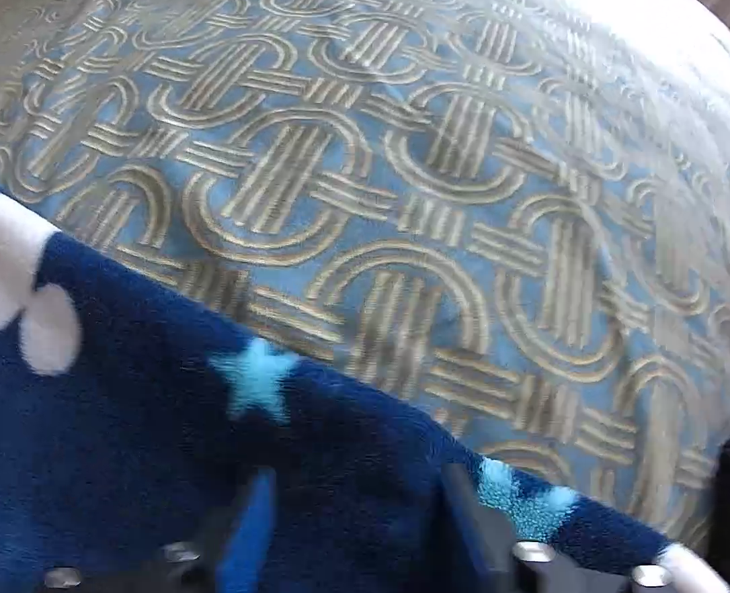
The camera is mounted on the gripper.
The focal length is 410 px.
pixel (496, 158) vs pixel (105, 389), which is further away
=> Pixel (496, 158).
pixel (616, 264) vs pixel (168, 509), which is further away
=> Pixel (616, 264).
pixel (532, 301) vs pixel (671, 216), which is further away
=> Pixel (671, 216).
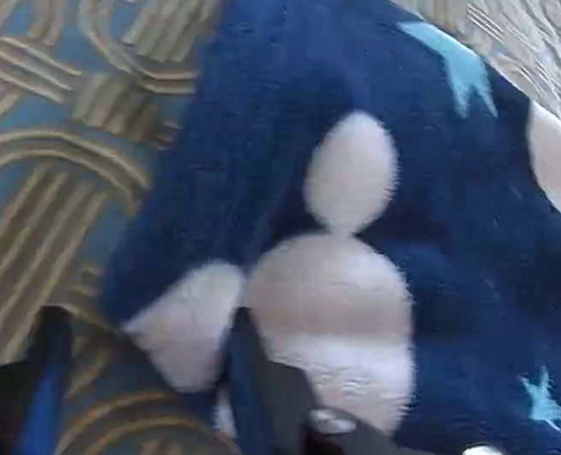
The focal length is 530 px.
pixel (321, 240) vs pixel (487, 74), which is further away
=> Pixel (487, 74).
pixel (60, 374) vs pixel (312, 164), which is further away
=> Pixel (312, 164).
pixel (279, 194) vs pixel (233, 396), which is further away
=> Pixel (279, 194).
